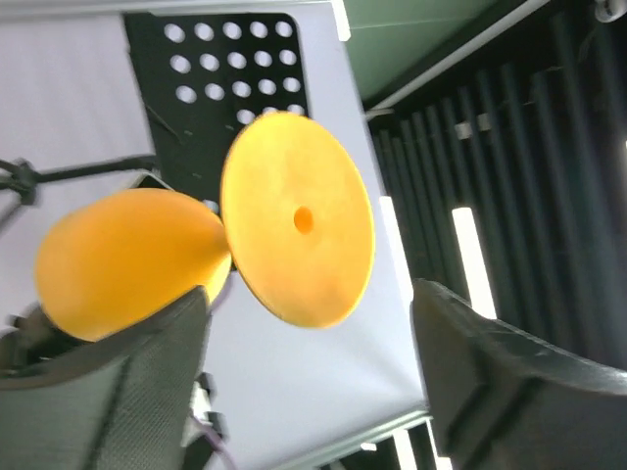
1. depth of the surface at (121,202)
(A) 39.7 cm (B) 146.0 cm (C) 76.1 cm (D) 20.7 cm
(D) 20.7 cm
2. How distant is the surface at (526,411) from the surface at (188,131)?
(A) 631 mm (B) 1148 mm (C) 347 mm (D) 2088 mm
(A) 631 mm
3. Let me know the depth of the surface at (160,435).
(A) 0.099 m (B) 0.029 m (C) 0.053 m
(A) 0.099 m
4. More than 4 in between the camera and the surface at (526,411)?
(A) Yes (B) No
(B) No
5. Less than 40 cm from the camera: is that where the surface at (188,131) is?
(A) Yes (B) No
(B) No
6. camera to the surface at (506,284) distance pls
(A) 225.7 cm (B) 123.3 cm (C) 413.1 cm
(A) 225.7 cm
